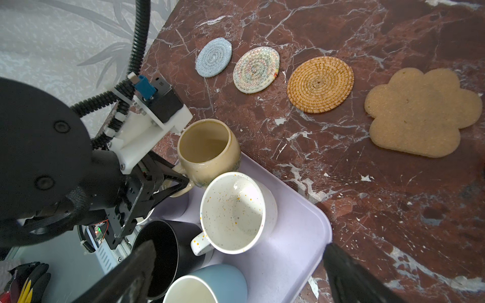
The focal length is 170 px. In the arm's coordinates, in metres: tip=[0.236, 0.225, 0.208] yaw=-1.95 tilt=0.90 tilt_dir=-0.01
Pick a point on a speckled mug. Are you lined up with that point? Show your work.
Speckled mug: at (234, 212)
Spot straight below the gripper: (287, 229)
Gap right in the picture ≈ -0.087 m
Gap up in the picture ≈ 0.026 m
Picture right, in the arm's axes = (cos(yaw), sin(yaw)) = (cos(-1.95), sin(-1.95)) = (-0.370, -0.929)
Picture up, in the arm's axes = (-sin(yaw), cos(yaw)) = (0.929, -0.370)
Move = gap right × picture right + gap up × picture up = -0.087 × (-0.370, -0.929) + 0.026 × (0.929, -0.370) = (0.056, 0.071) m
New position = tip + move = (0.236, 0.225) + (0.056, 0.071) = (0.292, 0.296) m
Distance to move = √(0.056² + 0.071²) = 0.090 m
Lined up (within 0.02 m)? 0.090 ≥ 0.02, so no
